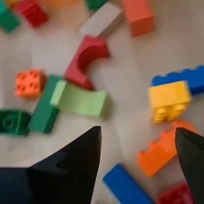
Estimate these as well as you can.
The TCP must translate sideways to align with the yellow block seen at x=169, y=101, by 0.03 meters to the right.
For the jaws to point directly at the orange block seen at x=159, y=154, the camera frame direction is down.
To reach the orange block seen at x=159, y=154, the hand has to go right.
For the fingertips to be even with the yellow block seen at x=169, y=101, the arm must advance 0.05 meters.
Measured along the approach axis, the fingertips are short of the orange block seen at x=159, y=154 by 0.05 meters.
